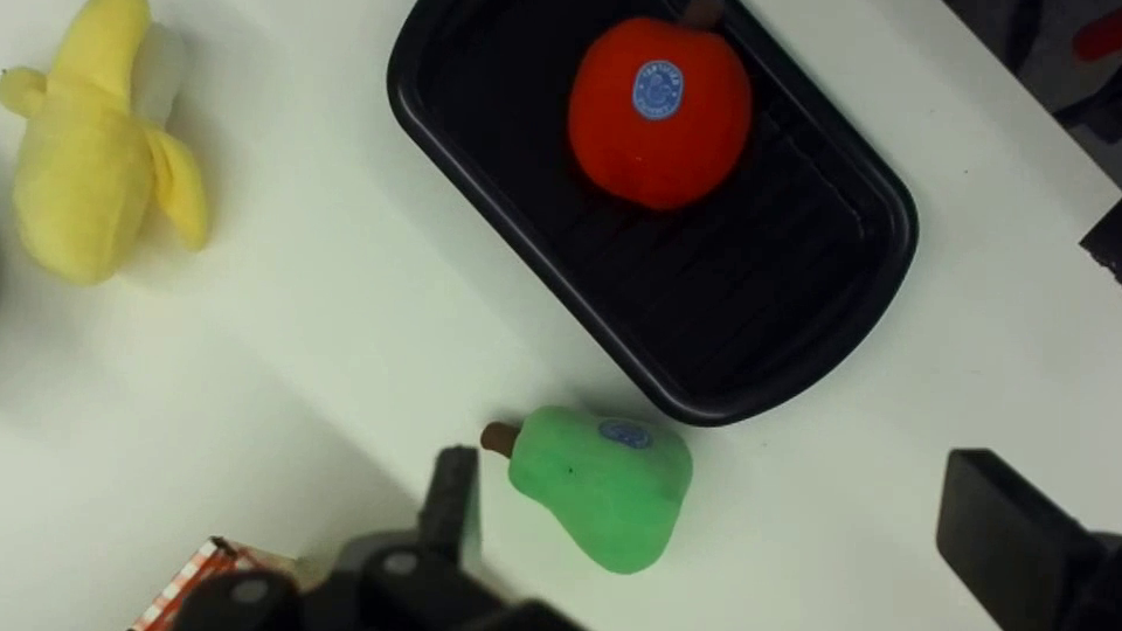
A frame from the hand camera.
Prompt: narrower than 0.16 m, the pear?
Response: Yep.

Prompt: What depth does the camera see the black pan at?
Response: 0.419 m.

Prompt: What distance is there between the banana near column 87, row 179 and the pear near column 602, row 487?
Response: 0.253 m.

